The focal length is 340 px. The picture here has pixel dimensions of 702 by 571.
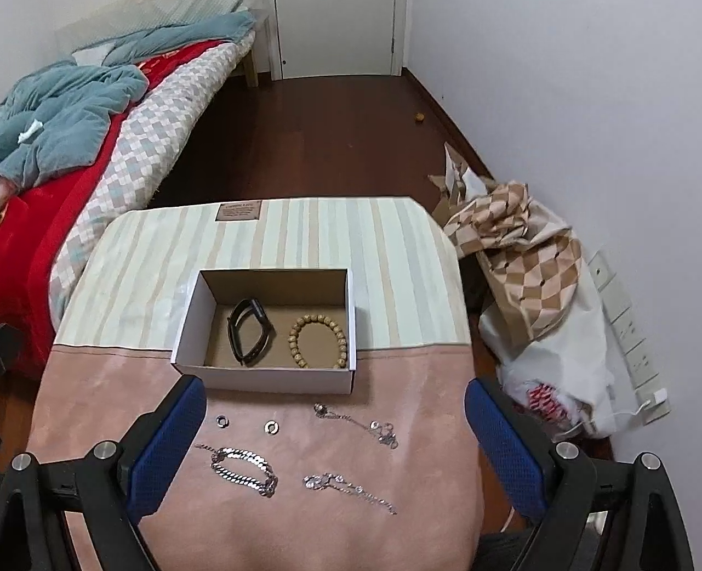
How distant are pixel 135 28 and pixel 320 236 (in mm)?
2277

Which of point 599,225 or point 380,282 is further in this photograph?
point 599,225

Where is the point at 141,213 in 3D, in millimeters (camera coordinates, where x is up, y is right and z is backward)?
(134, -385, -526)

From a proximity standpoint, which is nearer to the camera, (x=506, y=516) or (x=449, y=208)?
(x=506, y=516)

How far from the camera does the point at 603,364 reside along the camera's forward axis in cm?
61.1

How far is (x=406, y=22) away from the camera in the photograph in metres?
1.794

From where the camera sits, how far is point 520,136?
3.253ft

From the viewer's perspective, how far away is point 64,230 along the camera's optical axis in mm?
445

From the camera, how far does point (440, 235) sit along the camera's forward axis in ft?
1.624

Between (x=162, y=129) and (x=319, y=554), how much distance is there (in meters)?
0.951

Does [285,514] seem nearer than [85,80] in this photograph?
Yes

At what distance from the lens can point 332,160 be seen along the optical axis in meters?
1.407

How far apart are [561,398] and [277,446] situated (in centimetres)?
59.9

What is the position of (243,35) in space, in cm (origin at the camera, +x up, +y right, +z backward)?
(133.2, -55.2, -136.9)

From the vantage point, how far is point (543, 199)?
36.70 inches

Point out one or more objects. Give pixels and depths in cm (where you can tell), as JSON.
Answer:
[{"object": "thick silver chain bracelet", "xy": [244, 469]}, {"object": "open white cardboard box", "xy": [261, 379], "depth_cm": 32.1}, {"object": "table", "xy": [283, 231], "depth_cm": 50.5}, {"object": "wooden bead bracelet", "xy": [318, 340]}, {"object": "black wristband", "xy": [250, 332], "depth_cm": 39.9}]

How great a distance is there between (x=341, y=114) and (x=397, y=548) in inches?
74.01

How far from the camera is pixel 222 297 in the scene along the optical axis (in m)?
0.405
